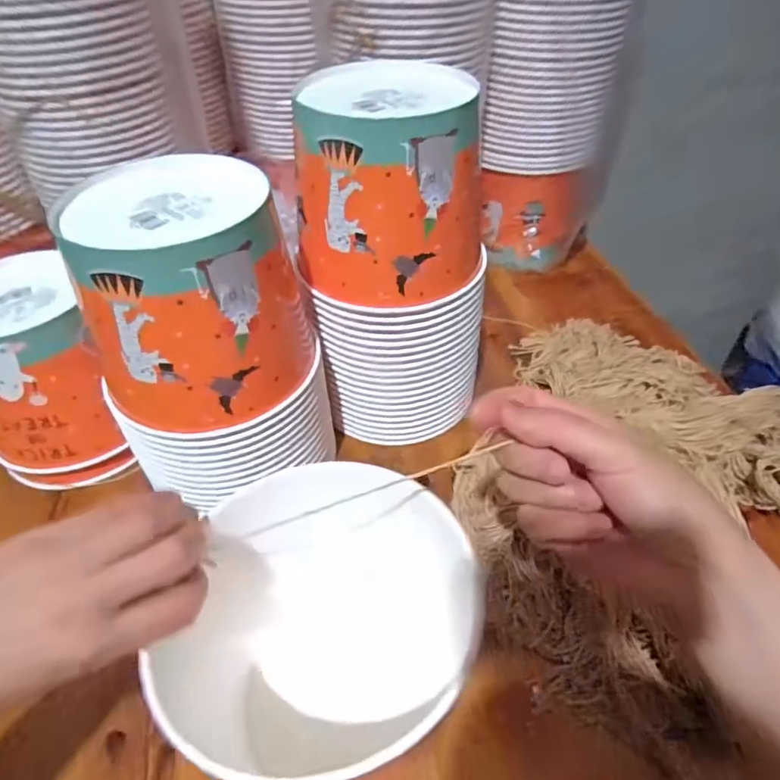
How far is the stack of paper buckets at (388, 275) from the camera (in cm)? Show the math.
Edges: (383, 59), (395, 447)
Actual size ≈ 33.2 cm
Size in pixels = √((395 − 383)² + (447 − 59)²) = 388 px
Focal length ≈ 540 px
Depth = focal length × actual size ÷ size in pixels = 540 × 33.2 ÷ 388 = 46.2 cm
